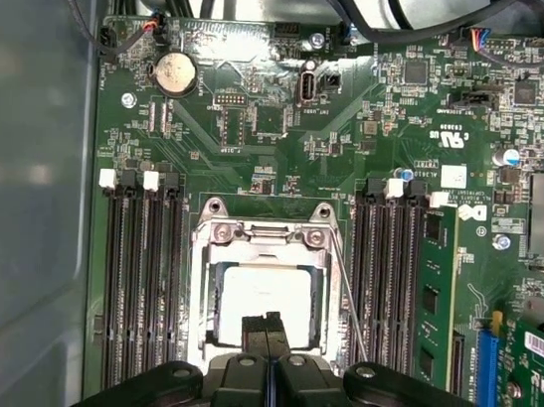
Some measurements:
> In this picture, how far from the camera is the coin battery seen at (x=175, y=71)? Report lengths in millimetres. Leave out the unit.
195
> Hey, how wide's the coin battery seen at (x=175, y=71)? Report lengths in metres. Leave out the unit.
0.020
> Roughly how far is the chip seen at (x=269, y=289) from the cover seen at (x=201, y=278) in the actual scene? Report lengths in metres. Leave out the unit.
0.034
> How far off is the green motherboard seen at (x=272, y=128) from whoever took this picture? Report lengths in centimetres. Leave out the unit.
20.2
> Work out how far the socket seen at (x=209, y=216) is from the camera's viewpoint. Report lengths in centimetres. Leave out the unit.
19.9
